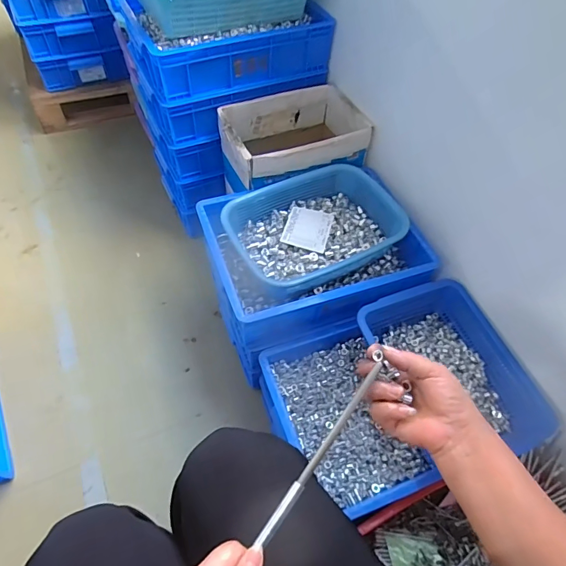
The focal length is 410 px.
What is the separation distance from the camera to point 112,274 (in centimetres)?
107.9

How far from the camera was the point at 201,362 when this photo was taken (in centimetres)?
97.1

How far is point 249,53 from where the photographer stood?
0.87 meters

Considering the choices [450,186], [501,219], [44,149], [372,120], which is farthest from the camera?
[44,149]

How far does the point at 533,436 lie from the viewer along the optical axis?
2.387ft

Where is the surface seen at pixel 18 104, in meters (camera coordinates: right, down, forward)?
(-0.971, -0.656, 1.494)

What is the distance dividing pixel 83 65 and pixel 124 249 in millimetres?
699

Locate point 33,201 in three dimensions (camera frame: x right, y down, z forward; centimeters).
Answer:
(-76.0, -24.9, 123.9)

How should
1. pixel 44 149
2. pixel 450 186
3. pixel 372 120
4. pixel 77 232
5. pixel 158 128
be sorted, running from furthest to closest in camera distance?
pixel 44 149 → pixel 77 232 → pixel 158 128 → pixel 372 120 → pixel 450 186

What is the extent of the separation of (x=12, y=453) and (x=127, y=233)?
0.64 m

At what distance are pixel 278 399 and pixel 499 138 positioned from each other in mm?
554

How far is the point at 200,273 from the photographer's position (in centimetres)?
112.5

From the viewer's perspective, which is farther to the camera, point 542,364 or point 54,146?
point 54,146

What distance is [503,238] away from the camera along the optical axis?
0.68m

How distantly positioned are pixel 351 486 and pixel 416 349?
27.0 cm

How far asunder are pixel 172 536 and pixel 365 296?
1.743 ft

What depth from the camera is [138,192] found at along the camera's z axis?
1.34 meters

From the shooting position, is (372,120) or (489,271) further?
(372,120)

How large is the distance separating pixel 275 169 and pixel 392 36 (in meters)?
0.32

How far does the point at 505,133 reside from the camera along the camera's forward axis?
1.991 ft

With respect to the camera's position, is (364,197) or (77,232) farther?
(77,232)

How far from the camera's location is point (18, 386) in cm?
90.7

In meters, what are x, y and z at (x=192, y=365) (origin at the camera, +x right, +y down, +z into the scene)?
(-0.213, 0.196, 0.960)
